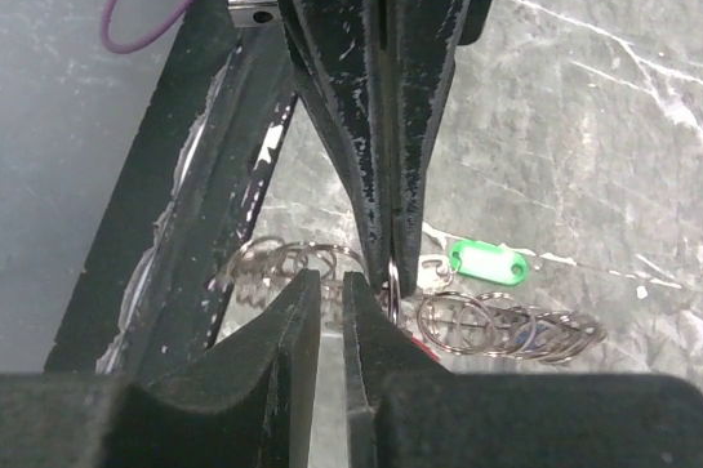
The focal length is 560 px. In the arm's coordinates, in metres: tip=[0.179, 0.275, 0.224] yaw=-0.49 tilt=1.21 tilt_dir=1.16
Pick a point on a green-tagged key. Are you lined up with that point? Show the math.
Green-tagged key: pixel (485, 261)
Where the gripper would land if lowered vertically: (412, 356)
Error right in the picture ≈ 0.049 m
Error up in the picture ≈ 0.058 m
Picture right, in the arm's axes = (cos(yaw), sin(yaw)) = (cos(-0.49), sin(-0.49)) = (0.882, -0.471)
Picture up, in the arm's axes = (-sin(yaw), cos(yaw)) = (0.471, 0.882)
Move = error right × picture right + error up × picture up = 0.049 × (0.882, -0.471) + 0.058 × (0.471, 0.882) = (0.071, 0.028) m
Target = tip + move = (0.179, 0.275) + (0.071, 0.028) = (0.250, 0.303) m
Length of the move = √(0.071² + 0.028²) = 0.076 m
Lined up (within 0.02 m)? 0.076 ≥ 0.02, so no
